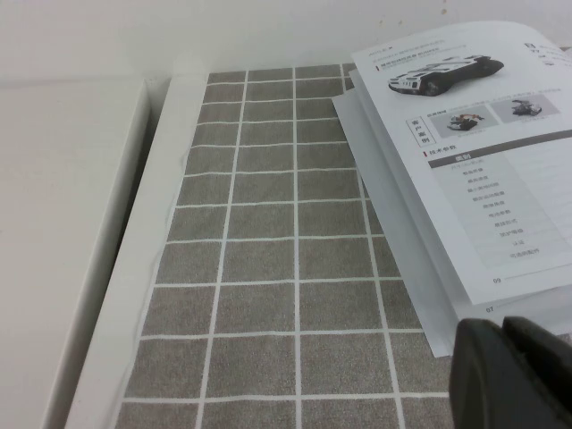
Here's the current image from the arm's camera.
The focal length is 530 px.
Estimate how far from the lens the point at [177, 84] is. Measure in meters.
0.550 m
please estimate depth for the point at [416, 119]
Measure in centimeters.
40.1 cm
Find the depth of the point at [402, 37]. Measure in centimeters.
54.7 cm
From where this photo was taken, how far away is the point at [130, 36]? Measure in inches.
21.2 in
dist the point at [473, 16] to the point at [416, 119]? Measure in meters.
0.204 m
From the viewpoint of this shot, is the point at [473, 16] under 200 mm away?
no
